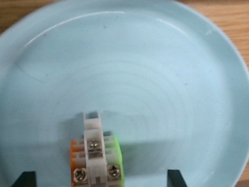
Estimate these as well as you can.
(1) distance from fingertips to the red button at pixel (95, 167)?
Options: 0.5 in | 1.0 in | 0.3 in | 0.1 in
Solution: 1.0 in
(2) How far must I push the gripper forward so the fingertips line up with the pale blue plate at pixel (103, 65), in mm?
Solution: 7 mm
